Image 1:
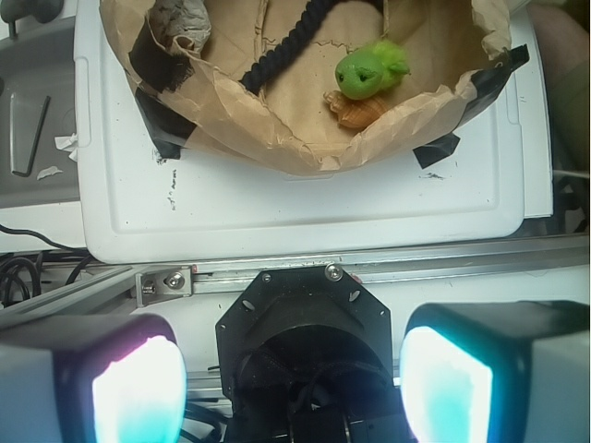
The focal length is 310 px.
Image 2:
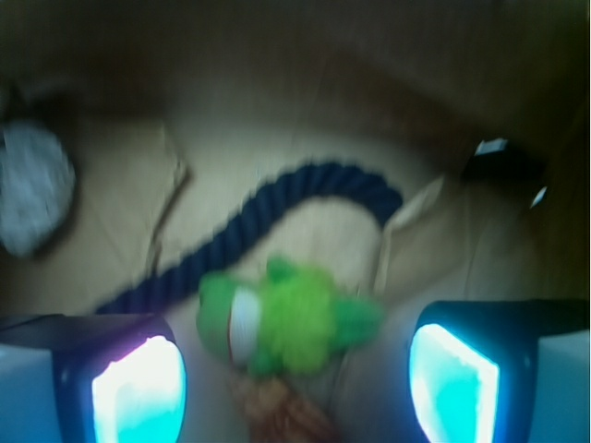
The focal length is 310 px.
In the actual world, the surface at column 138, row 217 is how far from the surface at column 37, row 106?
8.3 centimetres.
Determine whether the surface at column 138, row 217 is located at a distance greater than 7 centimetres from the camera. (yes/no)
Yes.
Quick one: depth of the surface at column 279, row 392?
12.4 centimetres.
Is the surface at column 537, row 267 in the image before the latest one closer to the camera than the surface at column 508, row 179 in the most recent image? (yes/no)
No.
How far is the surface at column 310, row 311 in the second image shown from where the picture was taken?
12.3 centimetres.
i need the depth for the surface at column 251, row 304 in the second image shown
12.4 centimetres.
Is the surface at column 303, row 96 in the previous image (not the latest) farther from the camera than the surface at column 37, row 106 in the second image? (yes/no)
Yes.
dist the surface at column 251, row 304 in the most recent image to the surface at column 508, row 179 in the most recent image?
15.1 centimetres.
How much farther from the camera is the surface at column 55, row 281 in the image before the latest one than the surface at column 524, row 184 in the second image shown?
14.5 centimetres.
